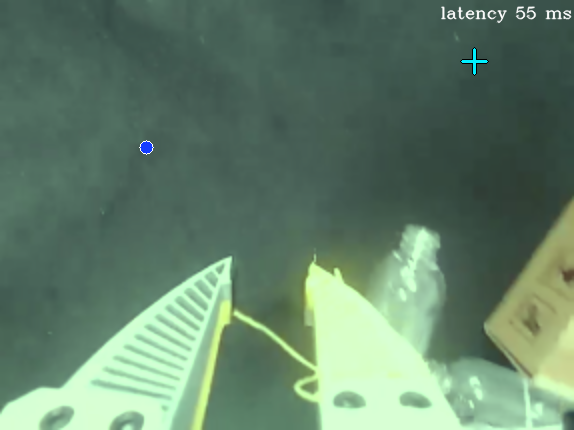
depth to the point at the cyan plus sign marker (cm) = 21
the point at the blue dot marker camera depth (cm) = 23
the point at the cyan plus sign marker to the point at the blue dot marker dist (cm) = 18
